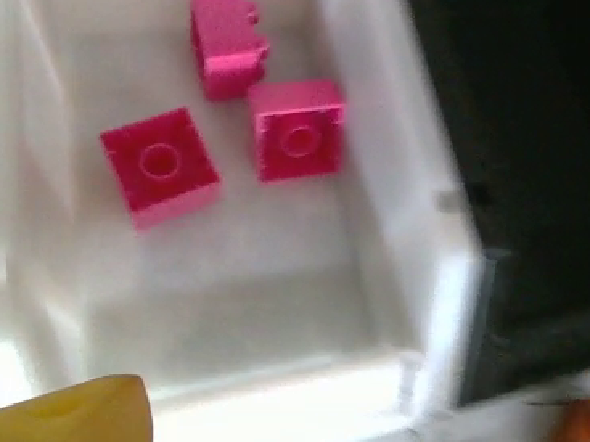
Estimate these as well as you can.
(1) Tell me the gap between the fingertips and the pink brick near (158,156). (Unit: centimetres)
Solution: 15 centimetres in a straight line.
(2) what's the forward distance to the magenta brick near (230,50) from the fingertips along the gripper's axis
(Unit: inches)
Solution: 6 inches.
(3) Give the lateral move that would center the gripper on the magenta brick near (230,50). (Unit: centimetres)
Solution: Just about 5 centimetres left.
